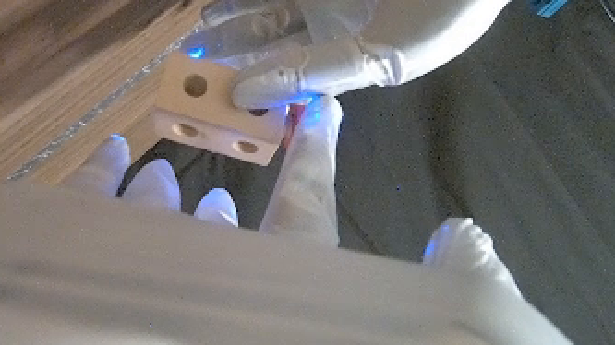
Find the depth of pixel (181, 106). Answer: 17.7cm
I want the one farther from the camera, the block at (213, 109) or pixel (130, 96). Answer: Pixel (130, 96)
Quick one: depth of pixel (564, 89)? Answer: 85.9cm
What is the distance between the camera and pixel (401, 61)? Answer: 17.9cm
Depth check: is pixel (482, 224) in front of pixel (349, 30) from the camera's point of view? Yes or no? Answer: No
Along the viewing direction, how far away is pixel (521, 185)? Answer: 78.9cm
